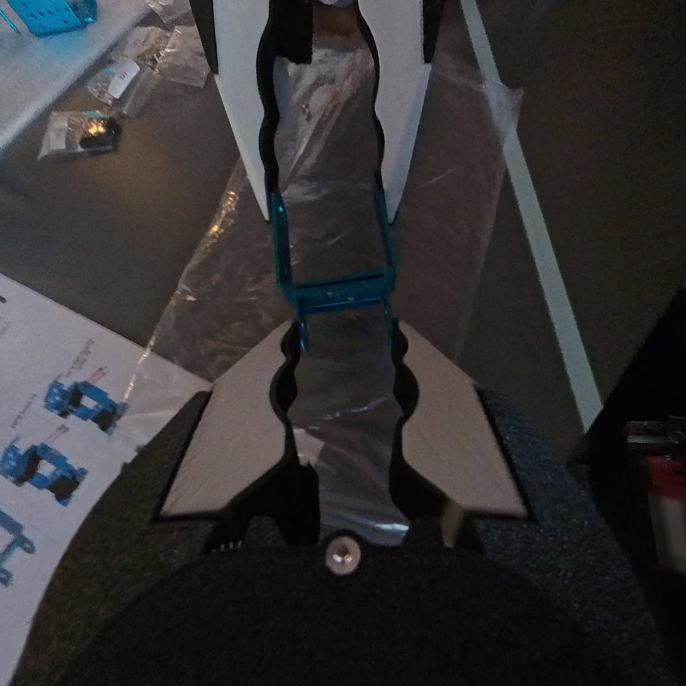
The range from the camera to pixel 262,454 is 7.2 centimetres.
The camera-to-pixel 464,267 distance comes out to 18.7 centimetres.
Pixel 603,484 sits 18.3 centimetres from the camera.
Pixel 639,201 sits 18.8 centimetres from the camera.
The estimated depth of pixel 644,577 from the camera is 18.6 centimetres.
